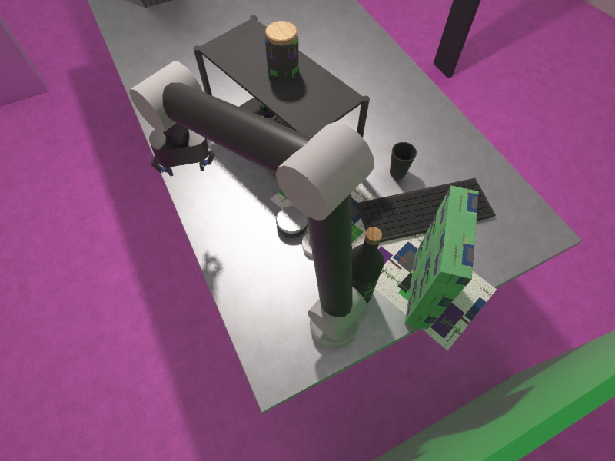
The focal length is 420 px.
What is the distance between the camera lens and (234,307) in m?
1.03

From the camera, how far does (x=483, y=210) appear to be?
1.16 m

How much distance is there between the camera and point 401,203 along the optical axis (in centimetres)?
116.2

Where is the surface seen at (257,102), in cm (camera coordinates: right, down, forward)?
(-16.3, -41.4, 136.0)

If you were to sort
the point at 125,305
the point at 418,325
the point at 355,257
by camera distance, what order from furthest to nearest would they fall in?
the point at 125,305 → the point at 418,325 → the point at 355,257

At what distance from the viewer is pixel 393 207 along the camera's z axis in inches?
45.44

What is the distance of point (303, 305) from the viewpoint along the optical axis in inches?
40.67

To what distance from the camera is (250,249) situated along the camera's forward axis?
43.63 inches

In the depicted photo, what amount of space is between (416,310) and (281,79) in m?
0.62

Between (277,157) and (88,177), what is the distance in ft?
6.46

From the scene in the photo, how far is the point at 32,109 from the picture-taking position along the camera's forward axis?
2.42 m

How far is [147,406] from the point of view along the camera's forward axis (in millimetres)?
1644

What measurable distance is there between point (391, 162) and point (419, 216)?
171mm

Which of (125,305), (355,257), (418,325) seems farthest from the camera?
(125,305)

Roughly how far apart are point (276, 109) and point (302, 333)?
530 millimetres

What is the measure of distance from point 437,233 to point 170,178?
0.77m

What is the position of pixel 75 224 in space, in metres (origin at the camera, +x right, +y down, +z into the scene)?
(-1.125, -0.028, 2.044)

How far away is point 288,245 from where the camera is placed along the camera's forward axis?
43.87 inches

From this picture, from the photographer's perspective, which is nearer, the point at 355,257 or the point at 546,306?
the point at 355,257

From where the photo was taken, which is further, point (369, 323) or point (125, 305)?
point (125, 305)

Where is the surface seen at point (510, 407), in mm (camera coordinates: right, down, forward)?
(407, 356, 846)

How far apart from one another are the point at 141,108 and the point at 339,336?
583 mm
